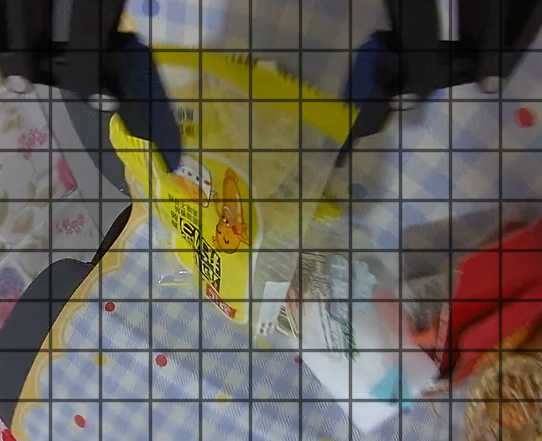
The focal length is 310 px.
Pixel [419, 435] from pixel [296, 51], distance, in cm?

about 35.2 centimetres

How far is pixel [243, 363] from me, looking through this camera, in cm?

about 28.5 centimetres

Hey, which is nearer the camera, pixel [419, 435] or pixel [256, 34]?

pixel [256, 34]

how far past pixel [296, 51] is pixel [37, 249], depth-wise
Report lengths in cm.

about 30.3 centimetres

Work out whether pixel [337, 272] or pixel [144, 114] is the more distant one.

pixel [337, 272]

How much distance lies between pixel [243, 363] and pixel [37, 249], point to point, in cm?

about 44.1 centimetres

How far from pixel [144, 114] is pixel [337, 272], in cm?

about 13.1 centimetres

